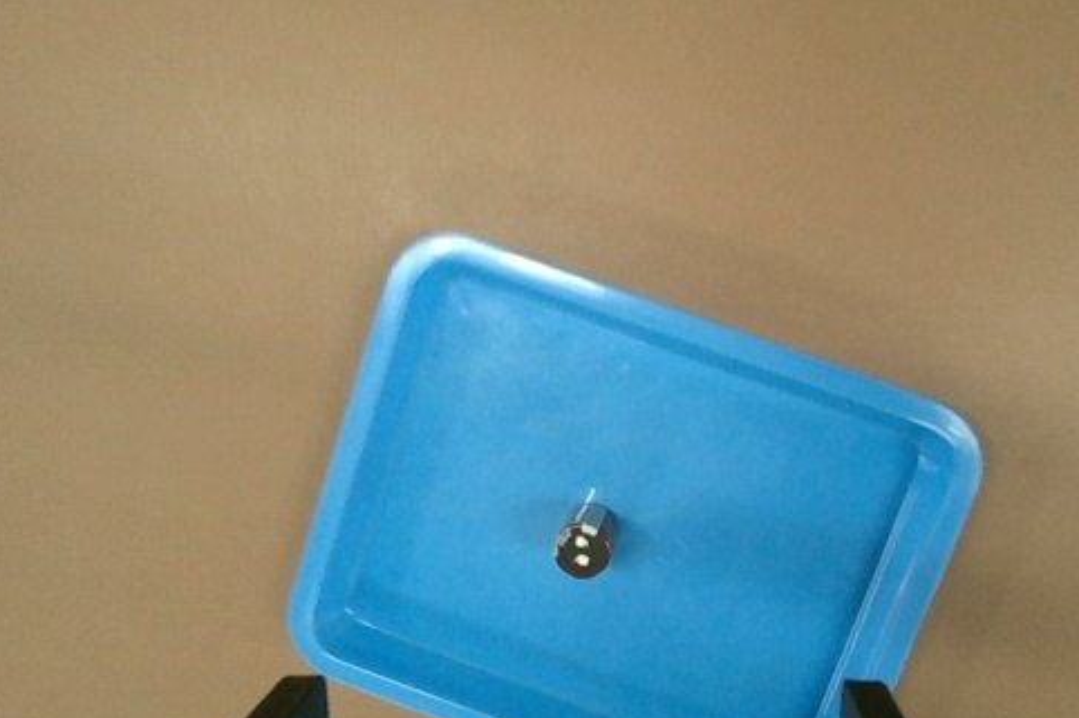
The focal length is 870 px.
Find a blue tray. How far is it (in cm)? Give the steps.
Pixel: (766, 502)
Edges: (340, 437), (913, 643)
Size in the image = √((913 - 340)² + (643 - 437)²) = 609 px
True size ≈ 33.5 cm
Distance = focal length · true size / size in the image = 870 · 33.5 / 609 = 47.9 cm
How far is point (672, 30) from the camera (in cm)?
46.7
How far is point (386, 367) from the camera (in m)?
0.475
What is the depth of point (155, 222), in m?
0.497
